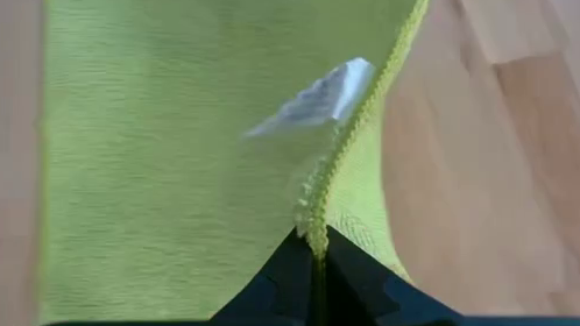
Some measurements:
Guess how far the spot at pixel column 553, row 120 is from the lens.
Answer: From where the picture was taken, the spot at pixel column 553, row 120 is about 19.7 centimetres away.
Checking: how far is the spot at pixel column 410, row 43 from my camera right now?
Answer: The distance between the lens and the spot at pixel column 410, row 43 is 21.5 centimetres.
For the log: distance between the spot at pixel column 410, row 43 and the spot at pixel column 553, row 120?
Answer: From the spot at pixel column 410, row 43 to the spot at pixel column 553, row 120 it is 8.3 centimetres.
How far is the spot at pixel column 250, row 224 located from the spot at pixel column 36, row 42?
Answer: The straight-line distance between the spot at pixel column 250, row 224 and the spot at pixel column 36, row 42 is 18.7 centimetres.
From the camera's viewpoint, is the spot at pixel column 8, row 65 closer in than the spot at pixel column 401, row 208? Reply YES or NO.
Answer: NO
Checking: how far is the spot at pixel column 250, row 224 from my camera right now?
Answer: The range from the camera to the spot at pixel column 250, row 224 is 19.2 centimetres.
